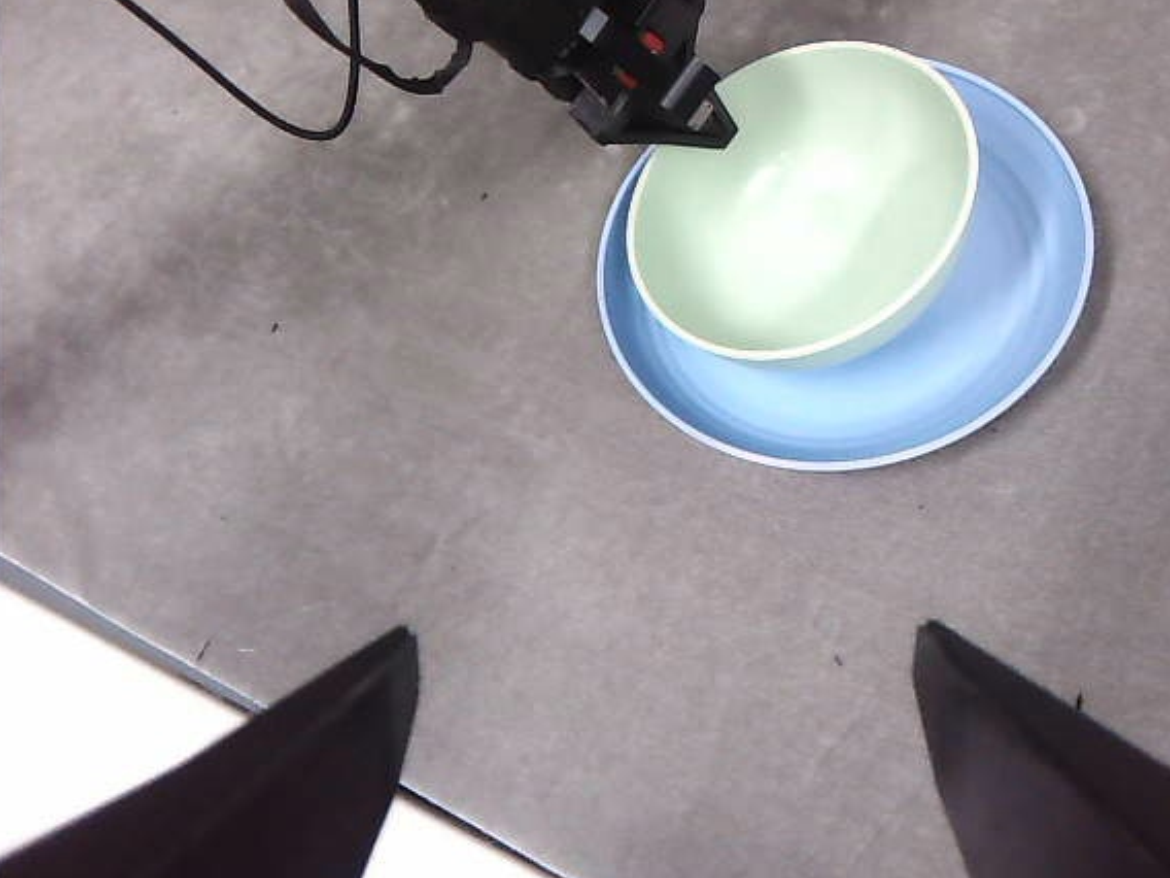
Is the strip of image to the left of the plate at pixel (1020, 334) wider than the strip to its right?
Yes.
Suppose the image is cut down the middle and the two halves trade places. Would the bowl at pixel (802, 200) then sit in the right-hand half?
No.
If the bowl at pixel (802, 200) were slid sideways to the nearer side edge of the photo, which edge would it reach, left or right?
Right.
